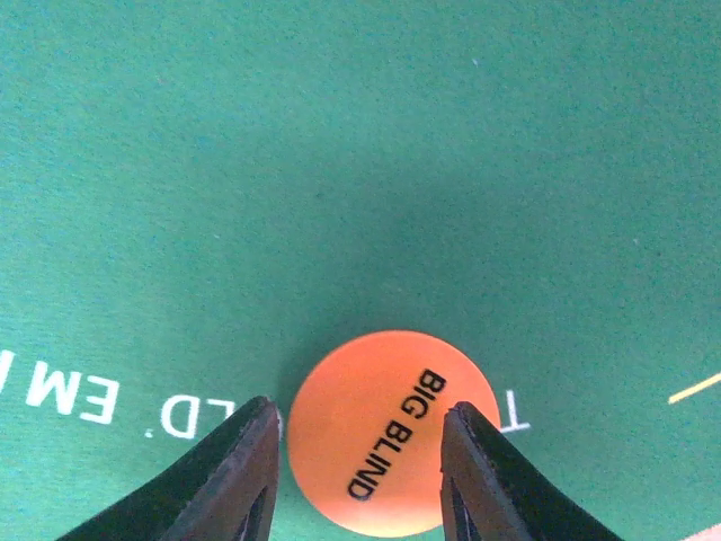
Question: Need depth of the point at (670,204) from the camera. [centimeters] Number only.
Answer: 10.3

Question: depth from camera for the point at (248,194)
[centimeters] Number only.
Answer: 9.7

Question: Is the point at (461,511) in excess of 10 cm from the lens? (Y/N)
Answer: N

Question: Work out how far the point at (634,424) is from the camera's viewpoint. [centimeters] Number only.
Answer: 10.7

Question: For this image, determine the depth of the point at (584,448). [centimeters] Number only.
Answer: 10.7

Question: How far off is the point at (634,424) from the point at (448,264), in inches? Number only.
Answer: 2.4

